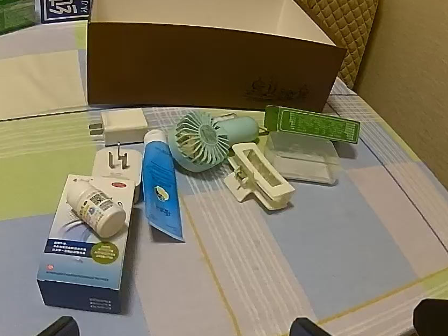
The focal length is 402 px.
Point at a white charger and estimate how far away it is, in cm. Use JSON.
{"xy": [123, 122], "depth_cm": 44.6}
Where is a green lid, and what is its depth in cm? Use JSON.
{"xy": [311, 125], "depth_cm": 46.3}
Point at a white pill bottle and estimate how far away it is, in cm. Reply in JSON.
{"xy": [96, 212], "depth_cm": 30.2}
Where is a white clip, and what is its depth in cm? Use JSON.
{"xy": [262, 177], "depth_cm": 41.0}
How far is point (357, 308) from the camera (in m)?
0.351
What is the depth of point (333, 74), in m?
0.505
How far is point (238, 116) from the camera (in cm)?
48.3
